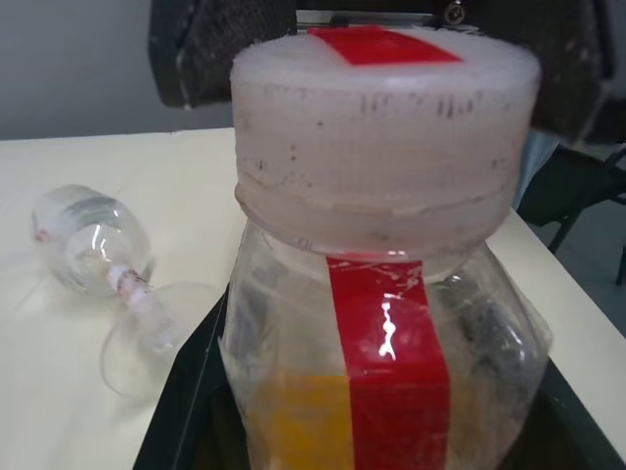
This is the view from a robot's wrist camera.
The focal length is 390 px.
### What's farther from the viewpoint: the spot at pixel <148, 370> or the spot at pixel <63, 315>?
spot at pixel <63, 315>

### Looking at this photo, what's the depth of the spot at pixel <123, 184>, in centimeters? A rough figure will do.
41

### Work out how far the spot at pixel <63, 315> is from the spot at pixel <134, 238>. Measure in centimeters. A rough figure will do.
7

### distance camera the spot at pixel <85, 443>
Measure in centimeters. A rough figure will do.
19

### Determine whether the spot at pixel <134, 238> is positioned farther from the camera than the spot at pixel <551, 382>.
yes

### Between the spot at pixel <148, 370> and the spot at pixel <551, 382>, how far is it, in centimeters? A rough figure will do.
21

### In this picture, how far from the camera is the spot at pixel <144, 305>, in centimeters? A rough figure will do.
22

